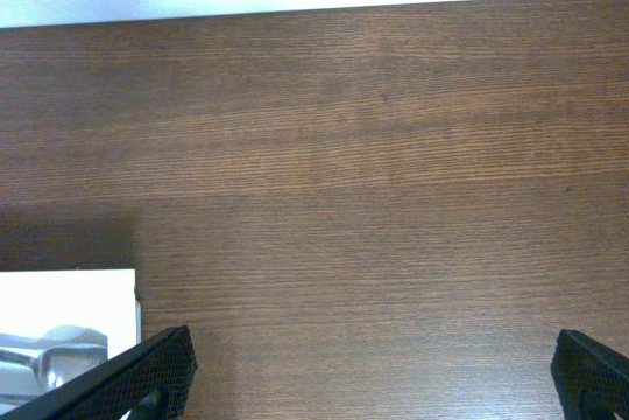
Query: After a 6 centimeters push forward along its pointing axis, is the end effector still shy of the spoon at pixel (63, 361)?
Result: Yes.
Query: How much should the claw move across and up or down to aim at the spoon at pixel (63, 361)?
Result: It needs 23.0 centimeters left and 14.9 centimeters down.
